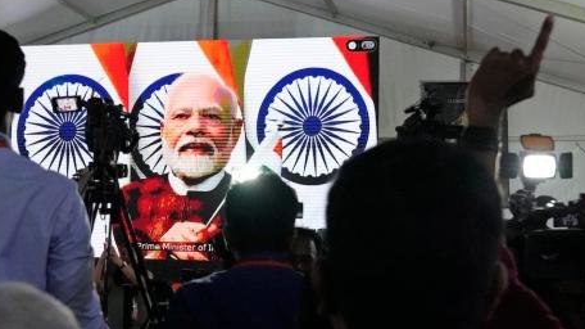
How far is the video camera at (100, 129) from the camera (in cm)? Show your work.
Edges: (63, 96), (115, 163)
True size ≈ 30.8 cm
Size in the image = √((115 − 63)² + (163 − 96)²) = 85 px
Focal length ≈ 950 px
Distance from the camera = focal length × true size / size in the image = 950 × 30.8 / 85 = 344.2 cm
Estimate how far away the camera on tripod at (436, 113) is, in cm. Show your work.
Edges: (395, 129), (464, 129)
True size ≈ 19.9 cm
Size in the image = 464 − 395 = 69 px
Distance from the camera = focal length × true size / size in the image = 950 × 19.9 / 69 = 274.0 cm
